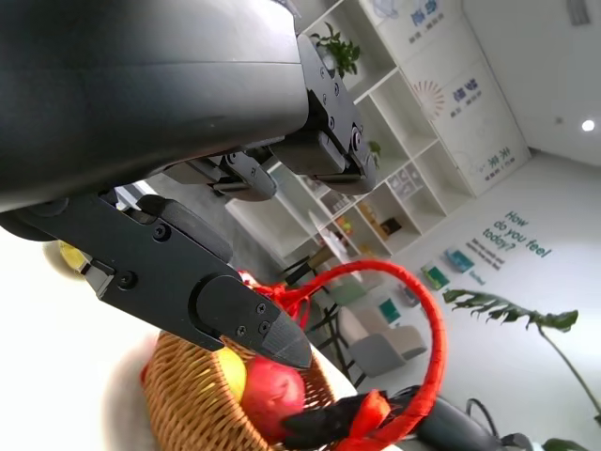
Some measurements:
How far off is the surface at [582, 437] from whoever took this picture? Answer in a sentence.
It's 6.8 feet away.

How far off is the surface at [471, 66] from whoever took this picture? Answer in a sentence.
It's 11.3 feet away.

How far off is the surface at [361, 101] from whoever took this picture? Answer in a sentence.
It's 12.2 feet away.

How far off is the surface at [562, 26] from whoever took this picture? Answer in a sentence.
It's 8.3 feet away.

How far off is the surface at [362, 63] from whoever took this picture? Answer in a sentence.
It's 11.7 feet away.

How far off is the surface at [65, 431] from whoever took this picture? Answer in a sentence.
It's 0.7 feet away.

What is the true 3D distance from the surface at [258, 236] to the surface at [562, 26]? Tell me briefly.
Straight line: 9.8 feet.

Looking at this photo, what's the depth of the surface at [258, 236]? Tell me briefly.
Close to 12.6 feet.

